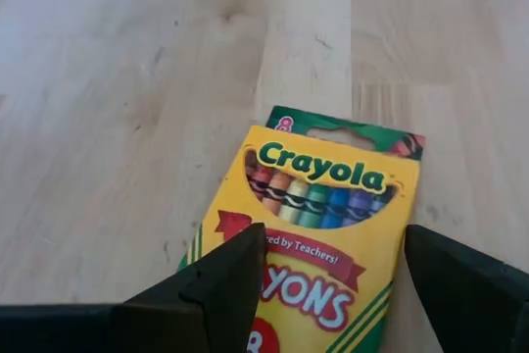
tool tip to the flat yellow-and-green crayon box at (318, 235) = 9 millimetres.
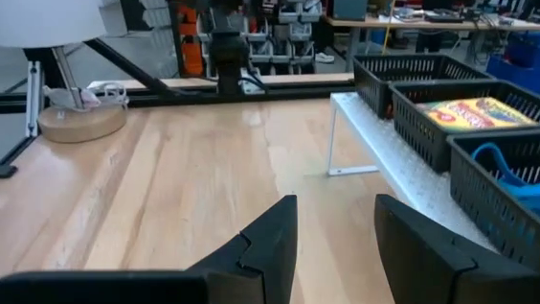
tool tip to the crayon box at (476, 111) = 266 millimetres.
